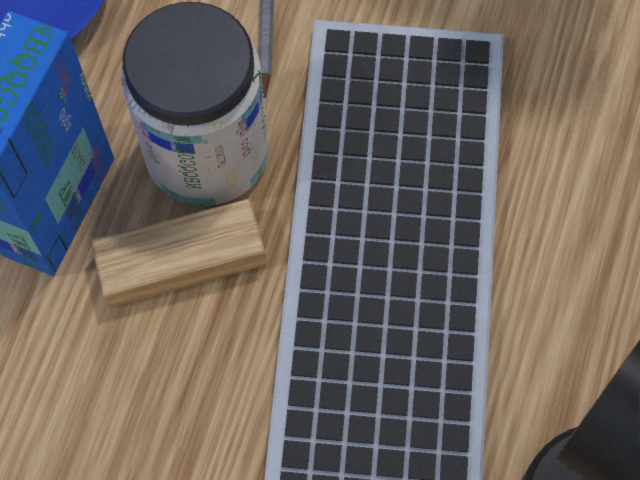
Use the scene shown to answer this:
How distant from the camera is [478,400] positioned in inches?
31.71

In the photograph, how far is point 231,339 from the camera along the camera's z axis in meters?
0.84

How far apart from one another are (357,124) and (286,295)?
0.13m

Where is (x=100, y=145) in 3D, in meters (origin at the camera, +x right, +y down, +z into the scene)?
(-0.141, -0.061, 0.845)

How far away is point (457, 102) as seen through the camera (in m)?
0.88

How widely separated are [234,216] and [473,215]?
153mm

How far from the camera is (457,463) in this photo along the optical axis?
0.79m

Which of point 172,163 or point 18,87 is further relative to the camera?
point 172,163

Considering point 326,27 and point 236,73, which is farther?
point 326,27

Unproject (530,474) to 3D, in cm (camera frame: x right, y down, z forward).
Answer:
(12.3, 13.7, 76.9)

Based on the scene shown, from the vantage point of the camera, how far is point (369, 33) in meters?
0.90

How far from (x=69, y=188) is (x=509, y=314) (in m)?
0.29

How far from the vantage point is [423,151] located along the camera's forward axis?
2.834 feet

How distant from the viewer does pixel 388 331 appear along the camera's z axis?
2.686 feet

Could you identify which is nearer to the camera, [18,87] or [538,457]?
[18,87]

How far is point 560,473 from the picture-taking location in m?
0.77

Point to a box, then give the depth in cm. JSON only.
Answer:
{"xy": [45, 143], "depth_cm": 75.4}

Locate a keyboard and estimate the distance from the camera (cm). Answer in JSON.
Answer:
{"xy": [390, 258], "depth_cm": 84.0}

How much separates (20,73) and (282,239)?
21.8 centimetres
